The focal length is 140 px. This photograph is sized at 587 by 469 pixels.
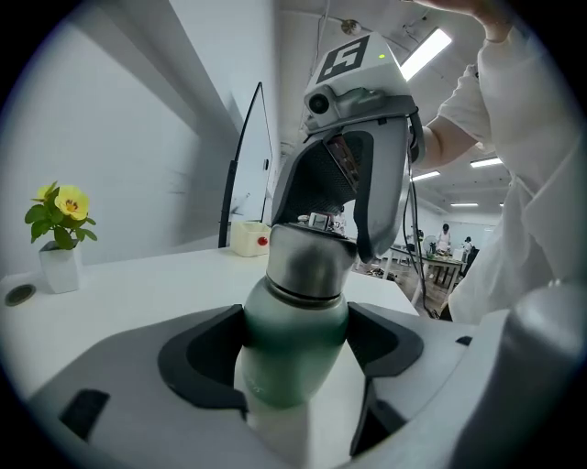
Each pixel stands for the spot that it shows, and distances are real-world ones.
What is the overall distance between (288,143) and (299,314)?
493.0 cm

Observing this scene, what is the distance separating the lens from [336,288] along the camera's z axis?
0.257 feet

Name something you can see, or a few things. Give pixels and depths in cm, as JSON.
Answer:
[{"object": "green bottle", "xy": [291, 343], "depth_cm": 6.9}]

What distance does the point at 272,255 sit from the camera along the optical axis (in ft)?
0.272

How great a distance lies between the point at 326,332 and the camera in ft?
0.241

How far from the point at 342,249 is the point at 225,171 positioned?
1.369 m

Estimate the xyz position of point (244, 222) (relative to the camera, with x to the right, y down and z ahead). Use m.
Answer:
(-0.177, -0.049, 0.479)

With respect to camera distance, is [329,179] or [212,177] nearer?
[329,179]

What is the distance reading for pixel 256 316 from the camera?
3.09 inches

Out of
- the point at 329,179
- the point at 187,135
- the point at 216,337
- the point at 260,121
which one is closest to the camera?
the point at 216,337

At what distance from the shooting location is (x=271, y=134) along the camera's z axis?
2.272m

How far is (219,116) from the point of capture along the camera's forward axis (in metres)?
0.652

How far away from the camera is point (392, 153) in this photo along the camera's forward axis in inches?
2.39

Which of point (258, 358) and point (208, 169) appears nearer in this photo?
point (258, 358)

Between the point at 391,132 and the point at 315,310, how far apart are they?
0.119 m

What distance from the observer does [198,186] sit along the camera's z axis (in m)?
0.799

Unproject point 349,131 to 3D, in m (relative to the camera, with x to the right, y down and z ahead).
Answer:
(0.043, -0.080, 0.086)

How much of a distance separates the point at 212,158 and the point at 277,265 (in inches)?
45.24
